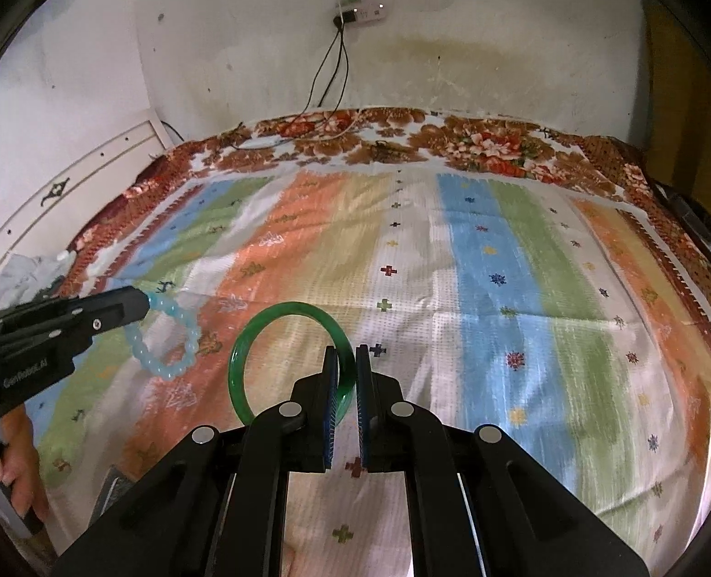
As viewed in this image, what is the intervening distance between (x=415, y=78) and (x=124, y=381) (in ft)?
3.434

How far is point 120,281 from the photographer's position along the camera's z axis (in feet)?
1.266

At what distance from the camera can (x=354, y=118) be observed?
31.73 inches

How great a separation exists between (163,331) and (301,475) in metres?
0.252

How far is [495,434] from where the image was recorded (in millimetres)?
63

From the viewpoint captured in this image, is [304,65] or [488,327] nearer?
[488,327]

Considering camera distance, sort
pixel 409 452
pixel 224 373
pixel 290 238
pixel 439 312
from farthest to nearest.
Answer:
pixel 290 238, pixel 439 312, pixel 224 373, pixel 409 452

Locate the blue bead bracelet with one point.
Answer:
(190, 326)

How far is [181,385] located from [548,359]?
0.388 meters

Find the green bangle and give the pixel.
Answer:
(242,355)

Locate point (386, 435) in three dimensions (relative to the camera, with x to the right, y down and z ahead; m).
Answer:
(0.009, 0.041, 0.071)

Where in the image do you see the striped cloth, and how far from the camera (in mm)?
(489, 264), 343 mm

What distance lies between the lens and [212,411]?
0.226 m

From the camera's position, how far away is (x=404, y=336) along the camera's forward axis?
0.277 meters

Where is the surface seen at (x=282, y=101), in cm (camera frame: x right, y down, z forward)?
(-26.5, -68.6, 83.6)

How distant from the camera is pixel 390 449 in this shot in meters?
0.067

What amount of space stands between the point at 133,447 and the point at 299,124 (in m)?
0.976

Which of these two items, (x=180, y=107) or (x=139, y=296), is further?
(x=180, y=107)

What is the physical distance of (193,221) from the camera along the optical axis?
511mm

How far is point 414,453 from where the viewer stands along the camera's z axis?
0.199 feet
